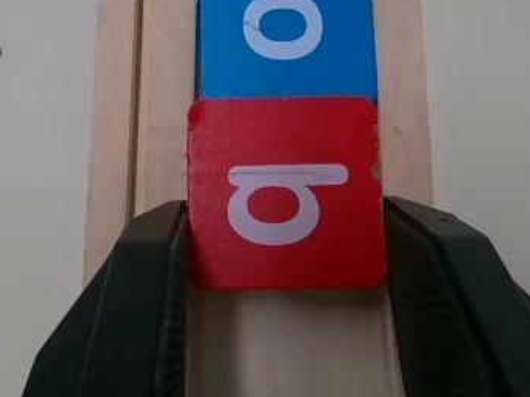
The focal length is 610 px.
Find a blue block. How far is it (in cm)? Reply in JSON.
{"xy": [285, 10], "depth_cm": 10.4}
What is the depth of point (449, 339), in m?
0.070
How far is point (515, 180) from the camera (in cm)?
10.8
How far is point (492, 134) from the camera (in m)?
0.110
